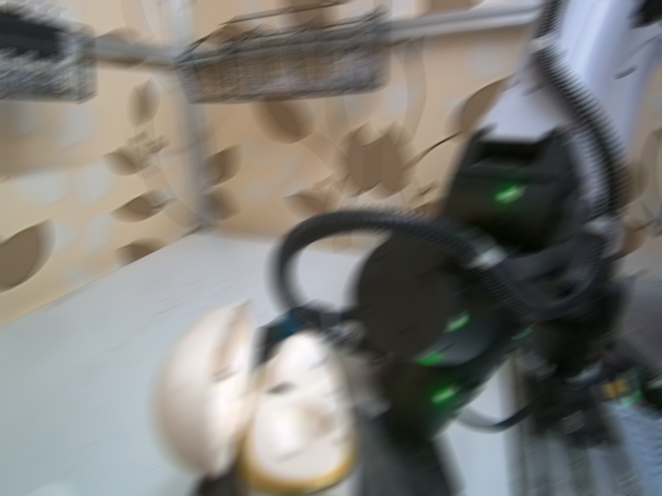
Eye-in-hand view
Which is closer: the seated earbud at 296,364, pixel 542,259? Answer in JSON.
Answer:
{"value": "seated earbud at 296,364"}
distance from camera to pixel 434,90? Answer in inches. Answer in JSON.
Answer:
{"value_in": 26.6}
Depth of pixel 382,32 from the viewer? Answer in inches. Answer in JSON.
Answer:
{"value_in": 25.1}
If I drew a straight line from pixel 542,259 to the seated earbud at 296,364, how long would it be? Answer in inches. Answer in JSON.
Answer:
{"value_in": 6.9}
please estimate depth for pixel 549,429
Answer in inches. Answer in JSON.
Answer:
{"value_in": 14.3}
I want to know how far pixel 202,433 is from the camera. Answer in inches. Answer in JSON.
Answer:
{"value_in": 2.5}
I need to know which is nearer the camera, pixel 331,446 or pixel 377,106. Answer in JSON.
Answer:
{"value": "pixel 331,446"}
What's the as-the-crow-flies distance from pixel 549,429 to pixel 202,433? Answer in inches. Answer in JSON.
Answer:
{"value_in": 15.6}
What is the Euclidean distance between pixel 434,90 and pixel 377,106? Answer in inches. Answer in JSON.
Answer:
{"value_in": 4.3}
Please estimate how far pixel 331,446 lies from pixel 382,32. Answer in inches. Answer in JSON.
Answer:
{"value_in": 27.7}
